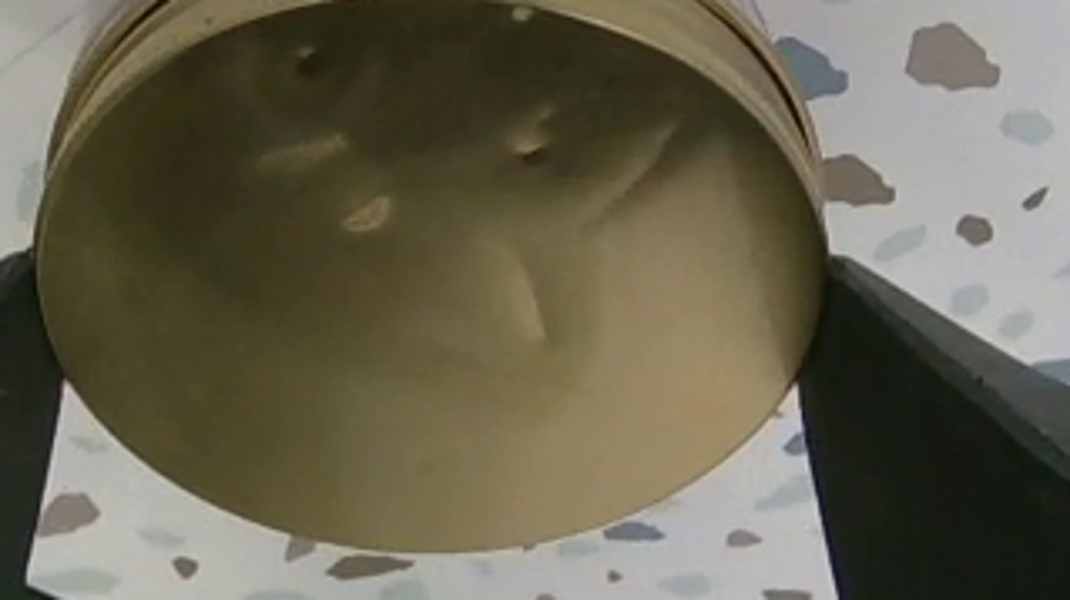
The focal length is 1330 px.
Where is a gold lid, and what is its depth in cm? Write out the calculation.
Pixel: (434, 236)
Endpoints: (38, 234), (823, 234)
Size in the image = 823 - 38 = 785 px
True size ≈ 7.6 cm
Distance from the camera = focal length * true size / size in the image = 1330 * 7.6 / 785 = 12.9 cm
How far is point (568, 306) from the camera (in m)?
0.136
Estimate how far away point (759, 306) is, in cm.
13.5
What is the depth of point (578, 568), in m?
0.332
